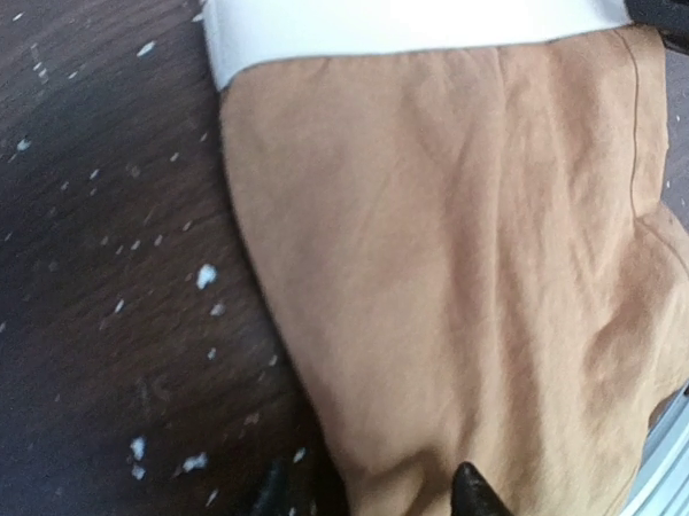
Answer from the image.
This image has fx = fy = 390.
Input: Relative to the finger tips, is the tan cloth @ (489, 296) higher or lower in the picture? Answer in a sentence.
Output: The tan cloth @ (489, 296) is higher in the picture.
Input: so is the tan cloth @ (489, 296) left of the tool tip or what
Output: nope
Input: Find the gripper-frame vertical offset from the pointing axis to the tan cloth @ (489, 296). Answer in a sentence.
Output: In the gripper frame, the vertical correction needed to align with the tan cloth @ (489, 296) is 1.7 in up.
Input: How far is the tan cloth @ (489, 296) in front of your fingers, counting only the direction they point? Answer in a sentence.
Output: The approach depth from the fingertips to the tan cloth @ (489, 296) is about 1.0 in.
